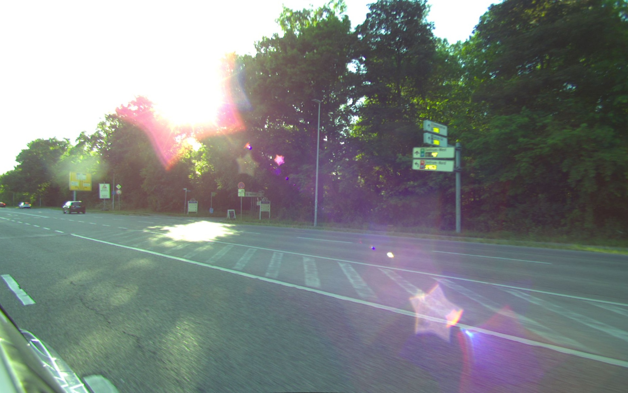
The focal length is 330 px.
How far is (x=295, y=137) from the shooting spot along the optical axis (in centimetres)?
2623

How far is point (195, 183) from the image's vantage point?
4220 cm

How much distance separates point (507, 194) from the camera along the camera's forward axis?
16.0m

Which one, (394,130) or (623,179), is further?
(394,130)

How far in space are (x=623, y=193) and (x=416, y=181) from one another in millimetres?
9277

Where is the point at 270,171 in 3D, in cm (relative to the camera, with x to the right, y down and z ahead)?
(-339, -204, 2827)

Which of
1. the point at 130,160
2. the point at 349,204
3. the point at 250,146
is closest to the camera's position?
the point at 349,204

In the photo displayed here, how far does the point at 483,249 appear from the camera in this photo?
10.5 metres

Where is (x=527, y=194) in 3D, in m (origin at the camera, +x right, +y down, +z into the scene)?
(11.06, -0.03, 16.51)

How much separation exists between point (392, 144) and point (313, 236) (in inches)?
353

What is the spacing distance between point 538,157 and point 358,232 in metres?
8.63

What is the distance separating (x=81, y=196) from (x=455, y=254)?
241 feet

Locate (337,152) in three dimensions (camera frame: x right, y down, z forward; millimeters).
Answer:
(1922, -2802, 21969)

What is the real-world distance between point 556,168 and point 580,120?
2.72 meters

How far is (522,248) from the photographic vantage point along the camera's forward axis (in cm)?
1065

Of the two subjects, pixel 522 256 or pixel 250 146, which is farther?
pixel 250 146

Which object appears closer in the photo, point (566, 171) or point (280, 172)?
point (566, 171)

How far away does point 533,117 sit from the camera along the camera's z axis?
14.9 metres

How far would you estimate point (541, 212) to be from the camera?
15.0 meters

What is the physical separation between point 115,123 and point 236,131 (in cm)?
3582

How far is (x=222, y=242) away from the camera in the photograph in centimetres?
1267

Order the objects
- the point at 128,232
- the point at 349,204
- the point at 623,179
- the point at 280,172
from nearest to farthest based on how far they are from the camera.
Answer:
the point at 623,179 → the point at 128,232 → the point at 349,204 → the point at 280,172

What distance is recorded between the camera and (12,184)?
79558 mm
